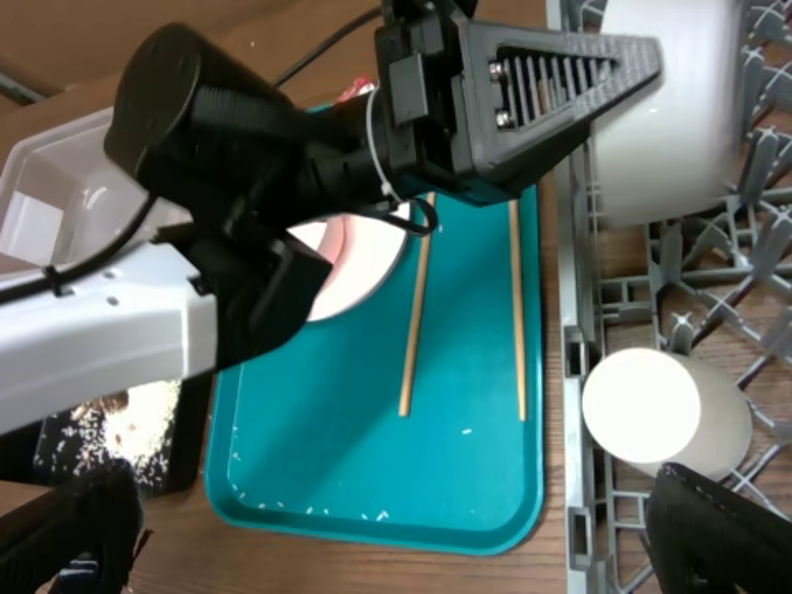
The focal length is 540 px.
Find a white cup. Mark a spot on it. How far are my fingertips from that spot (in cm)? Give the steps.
Where the fingertips would meet: pixel (390, 491), depth: about 9.5 cm
White cup: pixel (665, 406), depth: about 25.7 cm
Ahead = object depth - fingertip depth = 25.7 - 9.5 = 16.2 cm
Right of the fingertips: about 13.2 cm
Down from the fingertips: about 1.9 cm
Straight-line distance = sqrt(ahead^2 + right^2 + down^2) = sqrt(16.2^2 + 13.2^2 + 1.9^2) = 21.0 cm
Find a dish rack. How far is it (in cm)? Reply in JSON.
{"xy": [776, 281], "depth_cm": 33.3}
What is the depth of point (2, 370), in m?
0.209
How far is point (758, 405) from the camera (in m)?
0.329
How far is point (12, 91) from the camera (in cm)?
93.2
